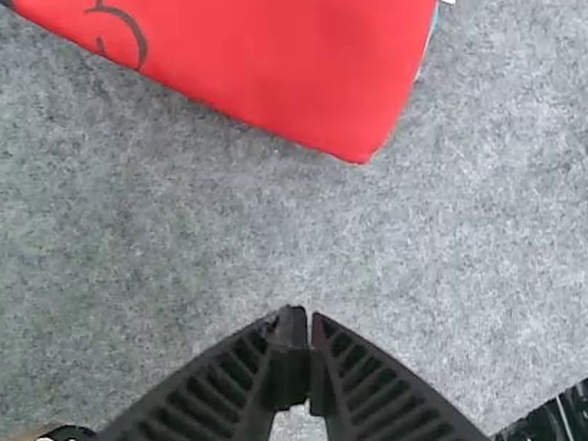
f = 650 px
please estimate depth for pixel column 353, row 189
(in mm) 272 mm
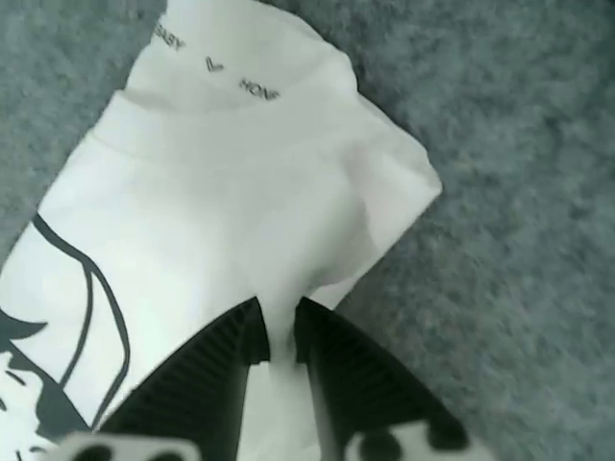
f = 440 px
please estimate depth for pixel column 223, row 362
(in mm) 103 mm
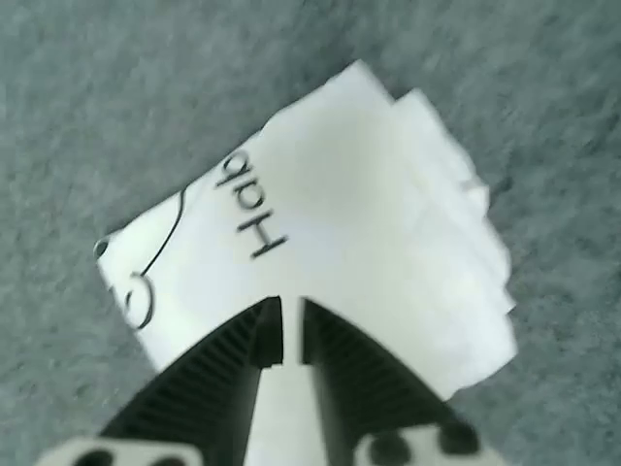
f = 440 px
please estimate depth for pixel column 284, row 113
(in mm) 176 mm
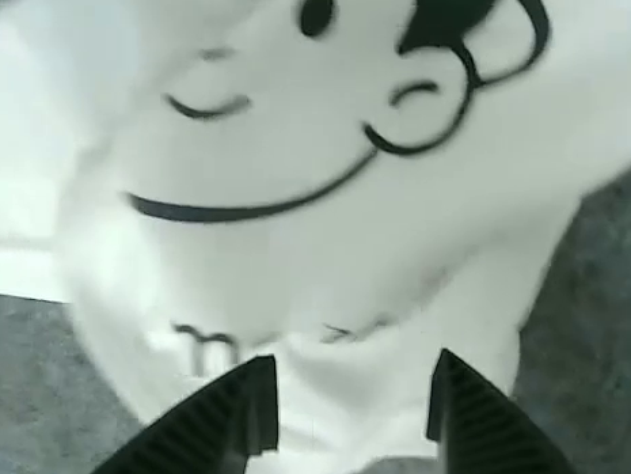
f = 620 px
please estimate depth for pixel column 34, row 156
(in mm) 178 mm
